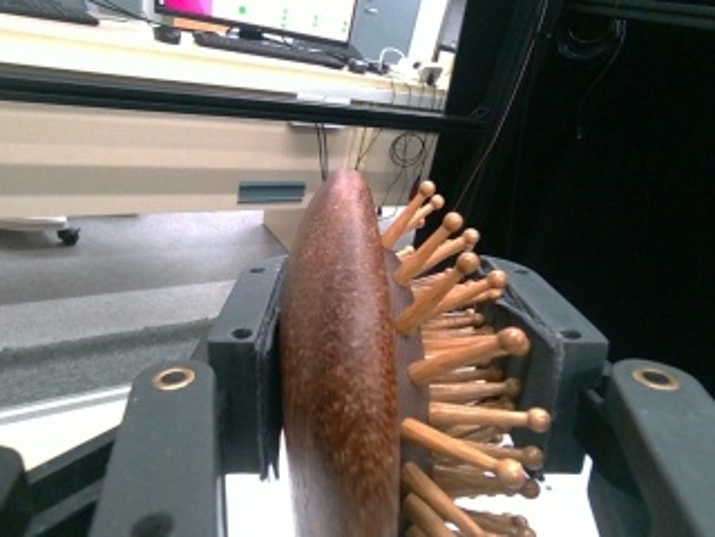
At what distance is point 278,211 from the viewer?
6.470 ft

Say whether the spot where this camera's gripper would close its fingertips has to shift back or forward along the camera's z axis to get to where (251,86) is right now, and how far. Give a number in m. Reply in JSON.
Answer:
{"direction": "forward", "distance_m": 1.093}

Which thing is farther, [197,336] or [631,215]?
[197,336]

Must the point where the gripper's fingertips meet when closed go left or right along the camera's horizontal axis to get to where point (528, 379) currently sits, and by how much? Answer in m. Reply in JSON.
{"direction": "right", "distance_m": 0.026}

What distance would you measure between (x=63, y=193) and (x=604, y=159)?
1.362 m

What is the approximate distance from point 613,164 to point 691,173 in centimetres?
18.6

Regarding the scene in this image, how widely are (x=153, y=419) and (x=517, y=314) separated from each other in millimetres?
65

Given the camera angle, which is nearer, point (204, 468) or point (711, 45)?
point (204, 468)

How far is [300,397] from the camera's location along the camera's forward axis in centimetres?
7.5

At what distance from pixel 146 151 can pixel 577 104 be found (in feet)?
3.669

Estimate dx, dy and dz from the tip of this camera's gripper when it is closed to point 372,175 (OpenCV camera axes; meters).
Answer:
(0.041, -0.310, 1.474)

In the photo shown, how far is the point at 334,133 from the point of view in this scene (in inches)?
56.38

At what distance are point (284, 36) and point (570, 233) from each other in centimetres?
105.4

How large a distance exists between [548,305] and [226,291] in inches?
62.28

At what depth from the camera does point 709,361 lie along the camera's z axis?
110.0cm

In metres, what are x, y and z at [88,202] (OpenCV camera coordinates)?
(-0.683, -0.167, 1.195)

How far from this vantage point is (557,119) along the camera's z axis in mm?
1303

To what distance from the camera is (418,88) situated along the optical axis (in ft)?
4.880

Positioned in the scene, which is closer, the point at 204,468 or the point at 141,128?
the point at 204,468

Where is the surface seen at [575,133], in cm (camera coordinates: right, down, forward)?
(58.1, -36.2, 131.8)

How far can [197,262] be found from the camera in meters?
1.718

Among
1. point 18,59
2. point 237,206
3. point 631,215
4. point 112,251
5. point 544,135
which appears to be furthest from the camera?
point 112,251

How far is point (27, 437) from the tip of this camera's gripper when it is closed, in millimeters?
326

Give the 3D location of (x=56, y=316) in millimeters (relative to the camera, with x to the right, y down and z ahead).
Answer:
(-842, 135, 1315)

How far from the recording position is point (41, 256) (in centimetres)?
154.6

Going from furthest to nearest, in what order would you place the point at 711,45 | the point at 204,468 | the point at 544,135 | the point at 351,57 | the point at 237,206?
the point at 351,57 > the point at 237,206 > the point at 544,135 > the point at 711,45 > the point at 204,468

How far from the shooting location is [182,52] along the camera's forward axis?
110.5cm
